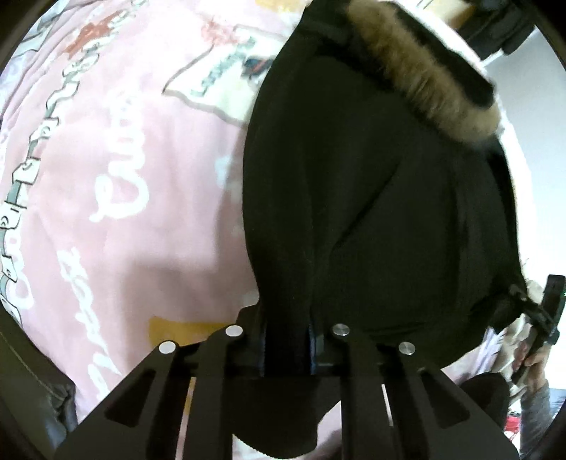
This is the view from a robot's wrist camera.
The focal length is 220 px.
What's the distance to the black coat located at [371, 212] from the camera position? A rough figure will do. Reply in plain English.
In camera coordinates, the black coat located at [371, 212] has a depth of 213 mm.
What's the distance to the point at [223, 258] from the camera position? A rough figure will do. Reply in plain English.
In camera coordinates, the point at [223, 258] has a depth of 190 mm.
What's the distance to the pink bedspread located at [124, 177] from the camera position? A rough figure will do. Reply in plain English.
In camera coordinates, the pink bedspread located at [124, 177] has a depth of 163 mm.
What's the distance to the point at [434, 98] from the camera position? A rough figure will do. Reply in plain English.
In camera coordinates, the point at [434, 98] has a depth of 225 mm.
What's the distance to the point at [420, 183] from the camera position? A rough figure will do. Reply in plain English.
In camera coordinates, the point at [420, 183] has a depth of 237 mm.
